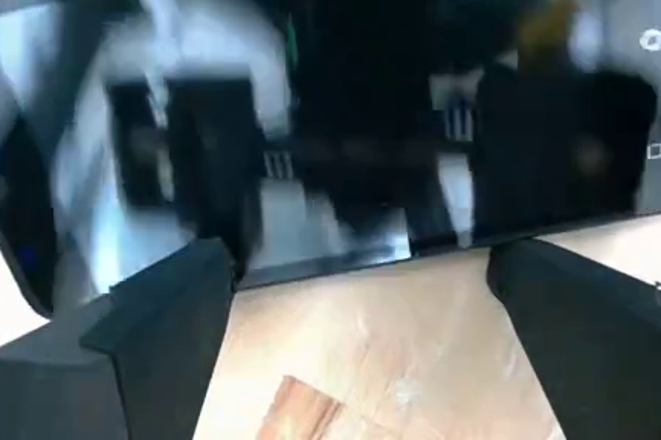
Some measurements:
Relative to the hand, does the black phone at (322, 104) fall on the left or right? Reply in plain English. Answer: For alignment with the black phone at (322, 104), the direction of travel is left.
